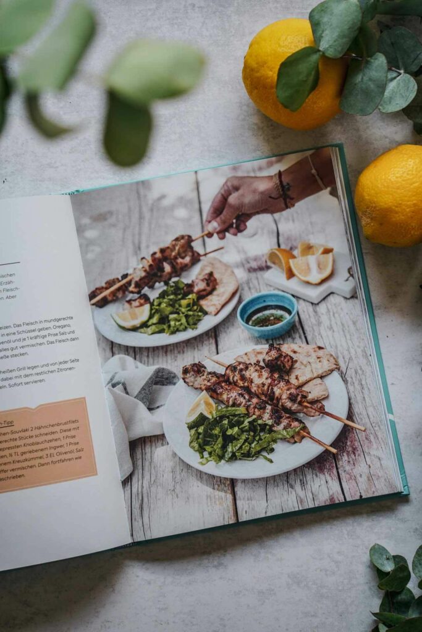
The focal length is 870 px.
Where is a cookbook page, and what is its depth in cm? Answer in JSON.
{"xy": [210, 335], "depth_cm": 62.1}
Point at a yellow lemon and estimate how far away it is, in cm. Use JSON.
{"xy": [267, 72], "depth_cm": 56.0}
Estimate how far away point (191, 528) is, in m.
0.604
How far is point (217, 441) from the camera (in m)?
0.605
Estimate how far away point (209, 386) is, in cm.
61.5
